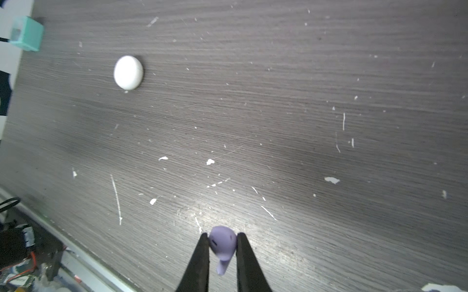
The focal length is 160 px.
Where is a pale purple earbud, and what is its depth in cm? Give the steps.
Position in the image: (223, 237)
Edge pixels: (220, 226), (228, 266)
Span in the image = sqrt((228 - 220)**2 + (266 - 226)**2) = 41 px
Actual span ~ 2.2 cm
Depth = focal length * actual span / span in the image = 160 * 2.2 / 41 = 8.6 cm
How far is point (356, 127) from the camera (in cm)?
16.2
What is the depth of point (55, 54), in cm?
36.7
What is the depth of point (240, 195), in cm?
19.5
